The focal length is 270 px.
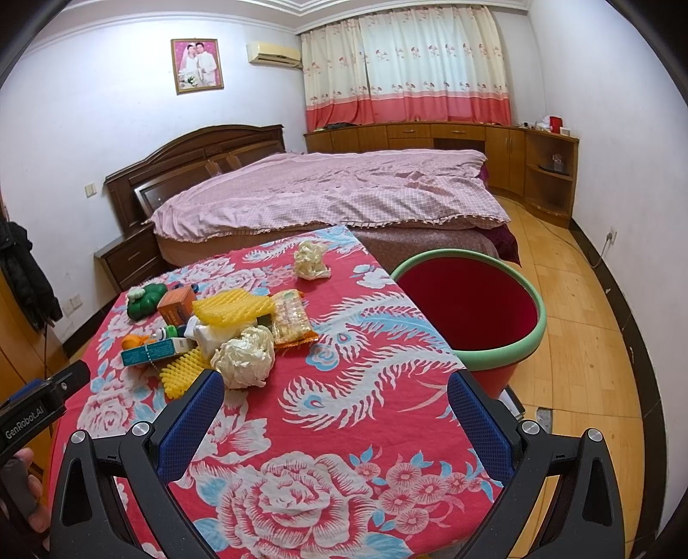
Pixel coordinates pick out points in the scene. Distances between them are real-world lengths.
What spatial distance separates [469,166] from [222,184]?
167.0 centimetres

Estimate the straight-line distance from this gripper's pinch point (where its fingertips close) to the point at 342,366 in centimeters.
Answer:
12.3

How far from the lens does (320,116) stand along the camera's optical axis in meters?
2.98

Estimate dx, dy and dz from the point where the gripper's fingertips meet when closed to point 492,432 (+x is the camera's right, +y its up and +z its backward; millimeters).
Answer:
(48, -8, 63)

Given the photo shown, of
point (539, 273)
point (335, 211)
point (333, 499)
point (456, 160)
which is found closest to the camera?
point (333, 499)

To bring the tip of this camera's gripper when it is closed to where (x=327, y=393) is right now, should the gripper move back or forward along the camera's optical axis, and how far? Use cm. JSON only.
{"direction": "forward", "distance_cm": 9.6}

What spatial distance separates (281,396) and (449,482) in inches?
6.36

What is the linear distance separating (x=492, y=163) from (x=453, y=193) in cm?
224.4

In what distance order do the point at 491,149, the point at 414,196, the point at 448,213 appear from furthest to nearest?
the point at 491,149
the point at 414,196
the point at 448,213

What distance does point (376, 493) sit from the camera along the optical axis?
0.14 metres

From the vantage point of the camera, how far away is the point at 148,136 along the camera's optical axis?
144.0 cm

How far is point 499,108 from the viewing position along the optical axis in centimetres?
203.2

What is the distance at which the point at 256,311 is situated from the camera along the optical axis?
0.27m

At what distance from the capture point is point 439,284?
445mm

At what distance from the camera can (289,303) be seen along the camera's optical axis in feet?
1.02

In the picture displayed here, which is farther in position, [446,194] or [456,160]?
[456,160]

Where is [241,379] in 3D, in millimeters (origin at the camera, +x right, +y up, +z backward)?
(-85, -75, -215)

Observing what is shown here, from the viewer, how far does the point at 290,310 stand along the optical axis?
0.30m

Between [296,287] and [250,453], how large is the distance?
0.799ft

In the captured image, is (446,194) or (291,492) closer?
(291,492)

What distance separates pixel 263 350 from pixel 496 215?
70.2cm

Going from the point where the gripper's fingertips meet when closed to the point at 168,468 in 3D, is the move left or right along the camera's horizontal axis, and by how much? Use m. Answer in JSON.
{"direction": "left", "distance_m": 0.053}

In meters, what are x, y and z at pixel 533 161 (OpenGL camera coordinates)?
(1.821, 1.238, -1.741)

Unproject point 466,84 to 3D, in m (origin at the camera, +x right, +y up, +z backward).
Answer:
(1.488, 2.440, -2.090)

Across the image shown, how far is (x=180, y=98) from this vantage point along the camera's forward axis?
61.05 inches

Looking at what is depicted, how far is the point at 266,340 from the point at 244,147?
268.0 cm

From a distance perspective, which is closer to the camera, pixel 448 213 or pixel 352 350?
pixel 352 350
